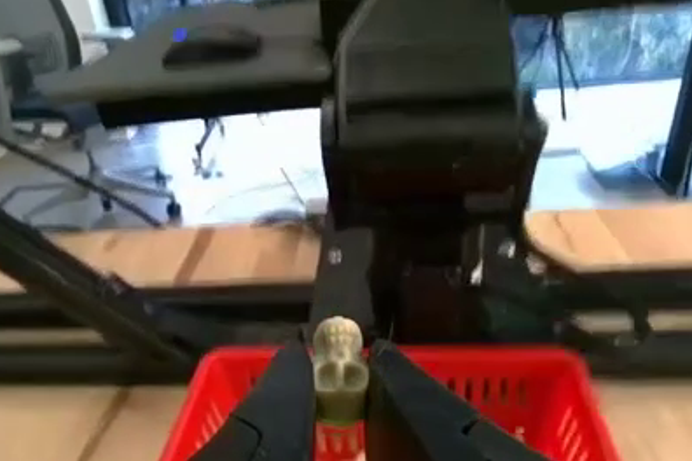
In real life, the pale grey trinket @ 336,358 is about 2.0 cm long.
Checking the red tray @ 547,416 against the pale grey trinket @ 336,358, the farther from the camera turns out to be the red tray.
